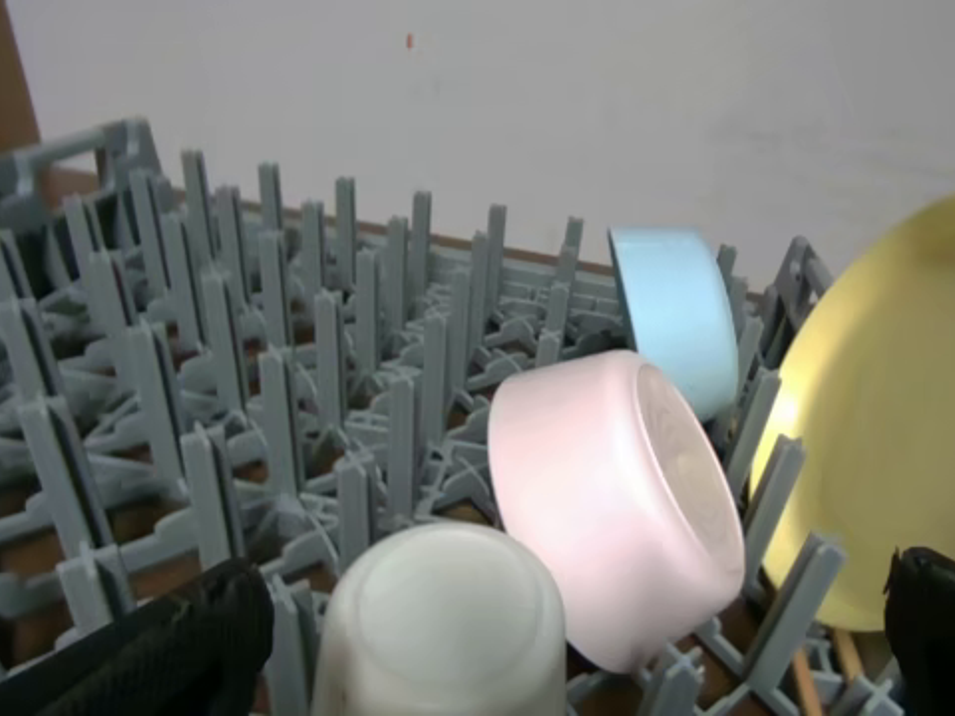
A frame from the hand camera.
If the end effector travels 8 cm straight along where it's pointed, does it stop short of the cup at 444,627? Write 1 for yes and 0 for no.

0

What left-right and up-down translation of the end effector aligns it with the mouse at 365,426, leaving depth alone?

mouse not found

